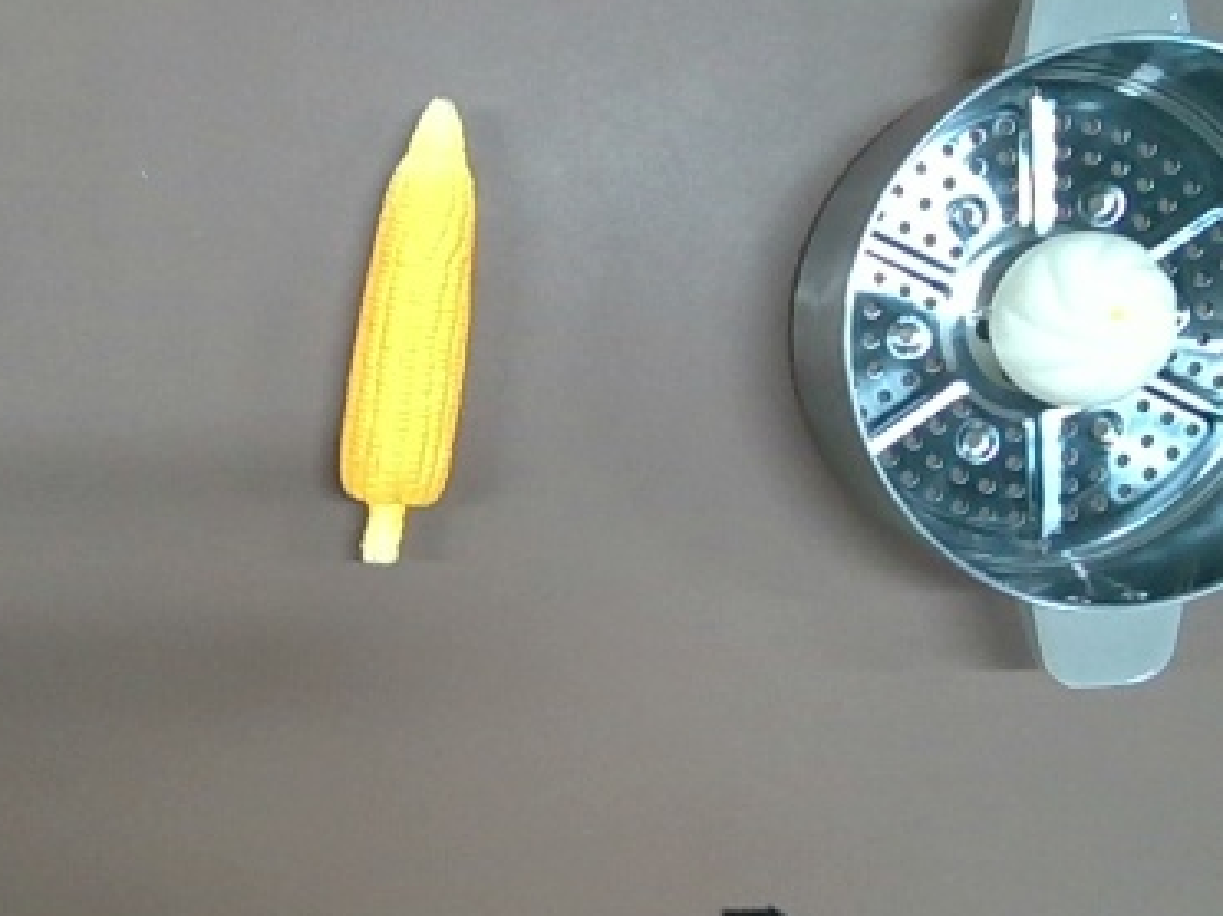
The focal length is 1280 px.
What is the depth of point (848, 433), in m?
0.538
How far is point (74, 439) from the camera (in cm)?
60.1
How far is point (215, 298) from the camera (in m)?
0.592
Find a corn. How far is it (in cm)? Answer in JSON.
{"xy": [407, 350], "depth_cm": 54.9}
